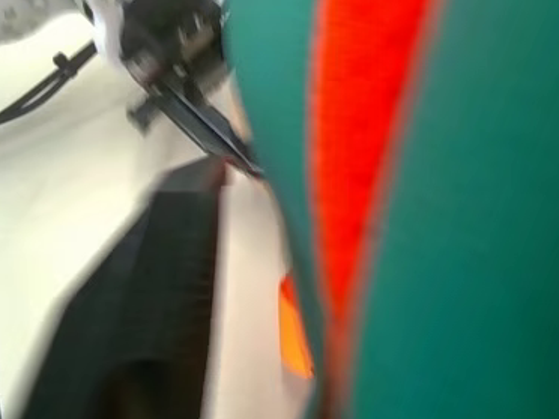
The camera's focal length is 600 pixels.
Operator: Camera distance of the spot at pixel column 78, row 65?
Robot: Around 380 mm
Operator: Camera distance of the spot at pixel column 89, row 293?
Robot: Around 74 mm
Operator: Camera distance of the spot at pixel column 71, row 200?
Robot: Around 330 mm
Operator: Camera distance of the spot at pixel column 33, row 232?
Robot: Around 323 mm
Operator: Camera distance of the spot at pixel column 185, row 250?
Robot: Around 75 mm
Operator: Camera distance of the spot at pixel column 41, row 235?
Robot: Around 320 mm
